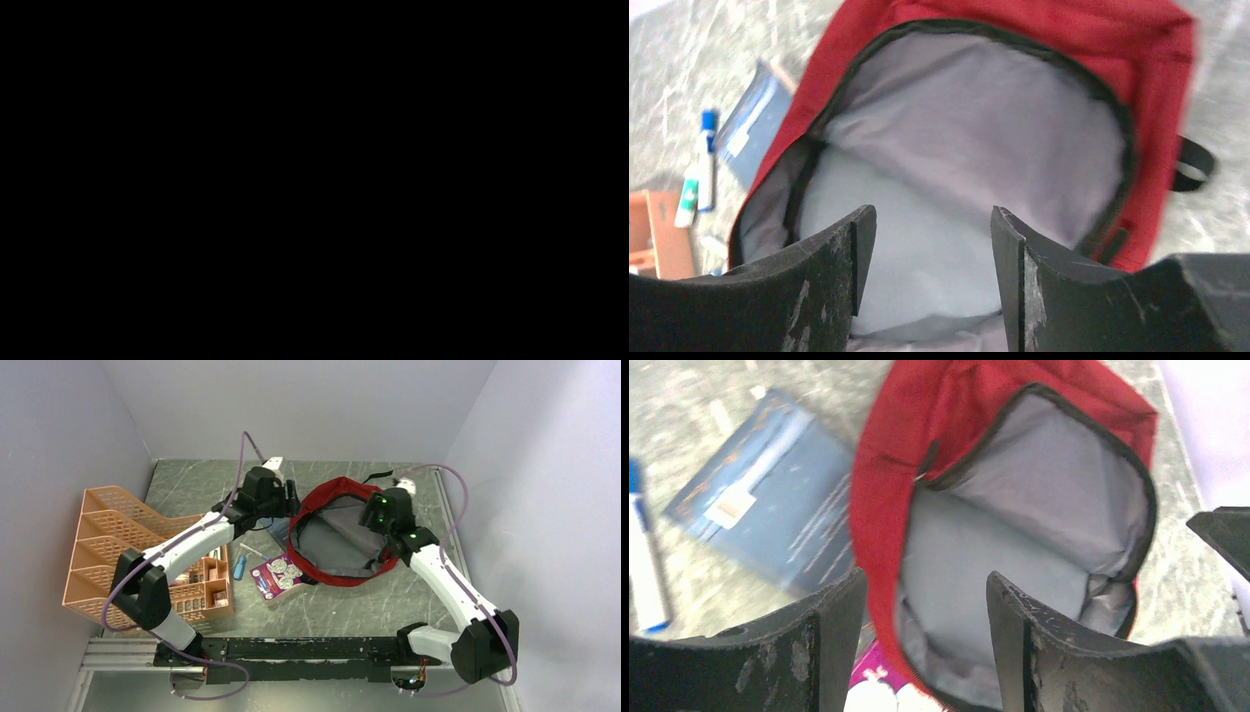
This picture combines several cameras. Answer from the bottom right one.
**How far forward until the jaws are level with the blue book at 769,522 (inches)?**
4.2 inches.

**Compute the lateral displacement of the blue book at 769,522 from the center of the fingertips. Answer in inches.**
Left 5.8 inches.

